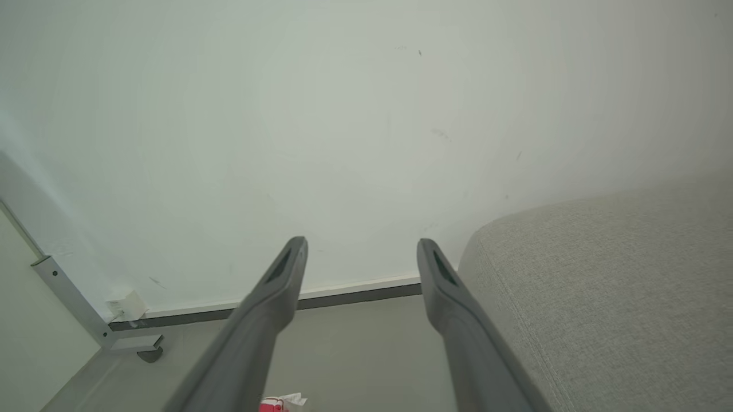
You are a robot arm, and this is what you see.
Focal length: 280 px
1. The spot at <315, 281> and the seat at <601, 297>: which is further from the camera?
the spot at <315, 281>
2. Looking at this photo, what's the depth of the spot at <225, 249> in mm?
786 millimetres
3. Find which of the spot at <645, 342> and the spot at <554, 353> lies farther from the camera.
the spot at <554, 353>
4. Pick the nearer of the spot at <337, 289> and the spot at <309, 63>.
the spot at <309, 63>
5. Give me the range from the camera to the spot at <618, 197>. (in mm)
361 millimetres
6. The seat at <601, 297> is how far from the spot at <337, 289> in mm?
655 millimetres
